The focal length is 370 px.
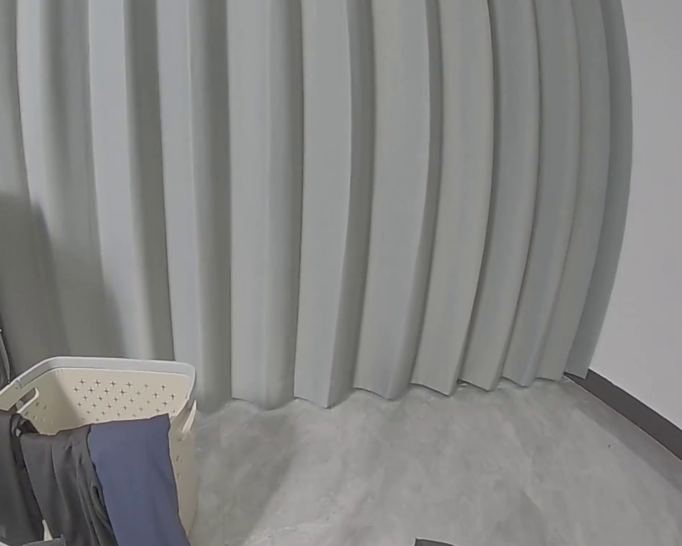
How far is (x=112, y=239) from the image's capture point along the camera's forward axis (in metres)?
0.935

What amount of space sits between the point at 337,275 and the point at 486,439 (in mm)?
714

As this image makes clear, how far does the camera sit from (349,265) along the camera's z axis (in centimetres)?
113.4

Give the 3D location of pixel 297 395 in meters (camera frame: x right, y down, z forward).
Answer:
(-0.139, 0.421, 1.233)

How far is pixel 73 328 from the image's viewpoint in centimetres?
88.4

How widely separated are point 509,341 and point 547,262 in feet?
1.087

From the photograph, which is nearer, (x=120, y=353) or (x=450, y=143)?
(x=120, y=353)

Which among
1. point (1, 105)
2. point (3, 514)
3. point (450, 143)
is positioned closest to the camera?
point (3, 514)

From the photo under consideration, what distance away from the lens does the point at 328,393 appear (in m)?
1.186

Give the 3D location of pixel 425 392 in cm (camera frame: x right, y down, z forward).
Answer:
(34.3, 44.6, 141.8)

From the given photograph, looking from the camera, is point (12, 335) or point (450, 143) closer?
point (12, 335)

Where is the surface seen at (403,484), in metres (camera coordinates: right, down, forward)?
(0.187, 0.534, 0.885)

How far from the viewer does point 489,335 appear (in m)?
1.390

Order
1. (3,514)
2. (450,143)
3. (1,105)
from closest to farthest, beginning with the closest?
(3,514) < (1,105) < (450,143)

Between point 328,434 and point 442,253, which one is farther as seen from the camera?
point 442,253

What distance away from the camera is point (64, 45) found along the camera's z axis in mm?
778

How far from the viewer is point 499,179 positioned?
1284mm

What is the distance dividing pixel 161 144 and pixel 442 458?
120.1 centimetres

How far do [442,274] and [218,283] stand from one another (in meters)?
0.740

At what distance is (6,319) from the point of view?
0.797 meters

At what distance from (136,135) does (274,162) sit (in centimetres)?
37.2

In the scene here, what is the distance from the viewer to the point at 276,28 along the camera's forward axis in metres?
0.947

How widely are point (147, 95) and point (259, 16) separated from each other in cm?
37.2
